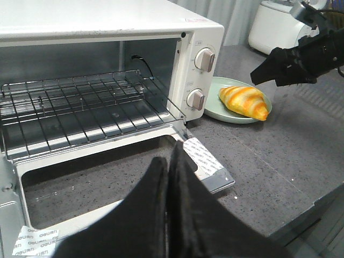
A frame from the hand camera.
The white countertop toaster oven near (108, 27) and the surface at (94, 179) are 21 cm apart.
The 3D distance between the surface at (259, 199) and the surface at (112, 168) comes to 23 cm.
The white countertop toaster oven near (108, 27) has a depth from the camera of 32 cm.
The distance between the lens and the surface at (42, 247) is 26 cm.
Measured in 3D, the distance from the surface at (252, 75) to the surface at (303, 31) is 49 cm.
